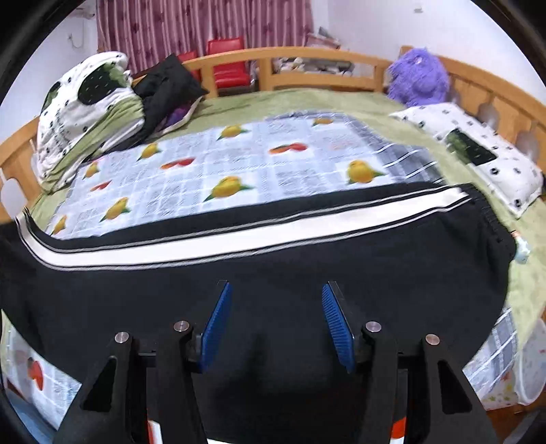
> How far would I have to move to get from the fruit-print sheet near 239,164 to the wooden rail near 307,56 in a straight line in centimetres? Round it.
Roughly 84 cm.
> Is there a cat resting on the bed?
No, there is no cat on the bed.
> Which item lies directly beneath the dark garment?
The fruit-patterned sheet
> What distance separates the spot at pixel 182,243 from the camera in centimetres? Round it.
Roughly 25 cm.
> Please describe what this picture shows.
A dark garment with a white stripe is spread out on a bed with a wooden frame, with gripper fingers marked by blue strips in the foreground.
